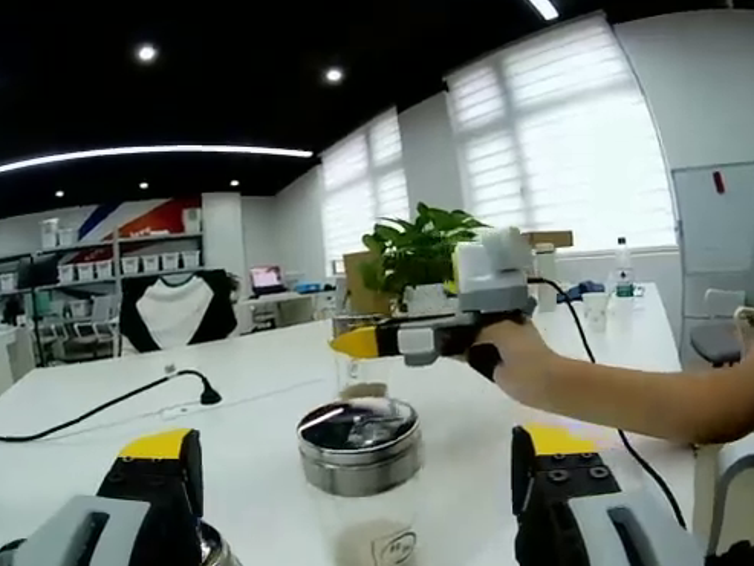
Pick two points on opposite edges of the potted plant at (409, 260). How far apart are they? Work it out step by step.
True size ~ 28.2 cm
Opposite edges: (392, 297), (435, 208)
Apparent size = sqrt((435 - 392)**2 + (297 - 208)**2) = 99 px
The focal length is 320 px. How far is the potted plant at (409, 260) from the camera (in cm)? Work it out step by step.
Distance from the camera = focal length * true size / apparent size = 320 * 28.2 / 99 = 91.2 cm
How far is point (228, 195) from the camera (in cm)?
501.5
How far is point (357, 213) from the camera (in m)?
3.836
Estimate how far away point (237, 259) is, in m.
4.984
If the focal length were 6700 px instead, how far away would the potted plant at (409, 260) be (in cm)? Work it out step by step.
Distance from the camera = focal length * true size / apparent size = 6700 * 28.2 / 99 = 1908.5 cm
